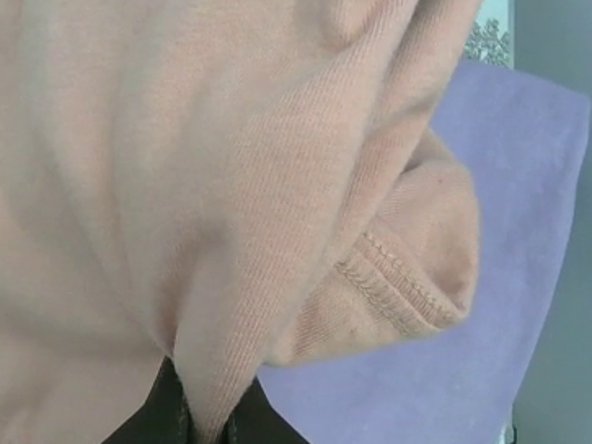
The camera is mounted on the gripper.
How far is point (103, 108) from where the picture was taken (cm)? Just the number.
13.7
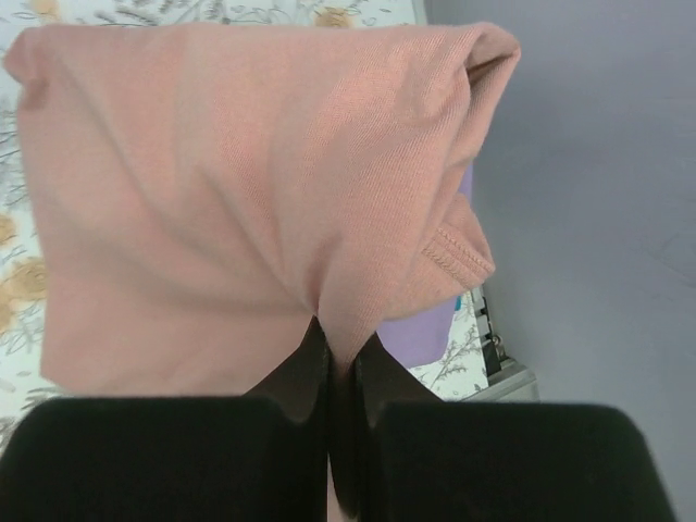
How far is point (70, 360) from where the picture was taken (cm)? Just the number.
23.1
